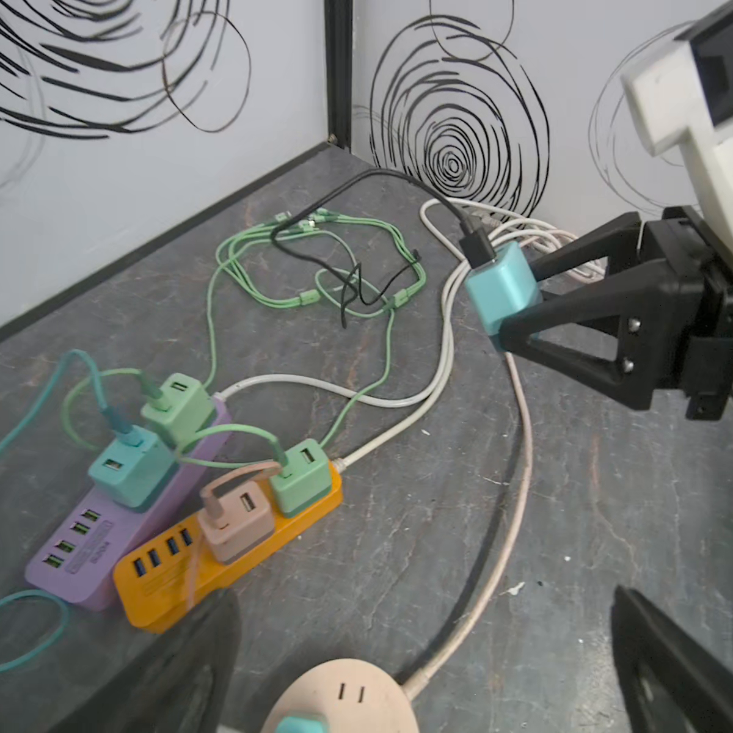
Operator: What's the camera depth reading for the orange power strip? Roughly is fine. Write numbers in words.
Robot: twenty-seven centimetres
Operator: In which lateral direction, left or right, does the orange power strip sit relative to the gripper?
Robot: left
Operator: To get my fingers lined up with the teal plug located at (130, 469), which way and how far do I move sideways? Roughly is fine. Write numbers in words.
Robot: nineteen centimetres left
